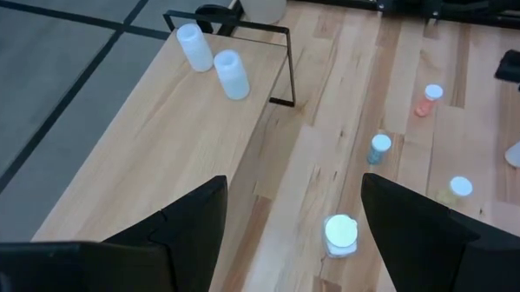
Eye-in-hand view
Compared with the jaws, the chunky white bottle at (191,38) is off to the left.
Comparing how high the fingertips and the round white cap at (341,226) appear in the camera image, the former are higher.
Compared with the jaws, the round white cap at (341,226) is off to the right.
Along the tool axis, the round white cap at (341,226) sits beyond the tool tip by 19.4 centimetres.
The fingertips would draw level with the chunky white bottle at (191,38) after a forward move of 28.5 centimetres.
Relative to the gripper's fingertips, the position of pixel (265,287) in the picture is lower.
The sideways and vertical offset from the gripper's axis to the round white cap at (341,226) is 8.0 centimetres right and 16.6 centimetres down.
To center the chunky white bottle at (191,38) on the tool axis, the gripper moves 11.0 centimetres left and 5.3 centimetres up.
